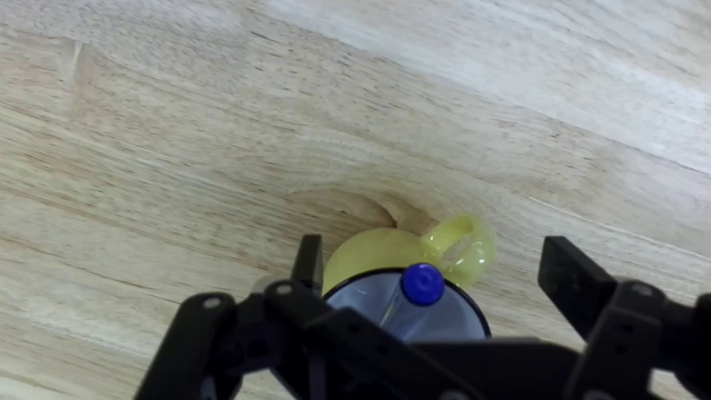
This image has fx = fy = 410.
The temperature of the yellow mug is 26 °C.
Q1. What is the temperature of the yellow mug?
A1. 26 °C

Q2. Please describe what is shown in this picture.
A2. A black gripper is positioned over a yellow mug with a dark rim and a pale interior, which holds a blue-capped object and rests on a light wooden surface.

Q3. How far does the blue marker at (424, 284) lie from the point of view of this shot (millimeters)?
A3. 168

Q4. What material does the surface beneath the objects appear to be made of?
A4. Light-coloured wood

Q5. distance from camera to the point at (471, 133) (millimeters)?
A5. 261

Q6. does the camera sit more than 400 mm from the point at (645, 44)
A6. No

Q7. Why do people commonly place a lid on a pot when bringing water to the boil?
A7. A lid traps heat, which helps the water to boil sooner.

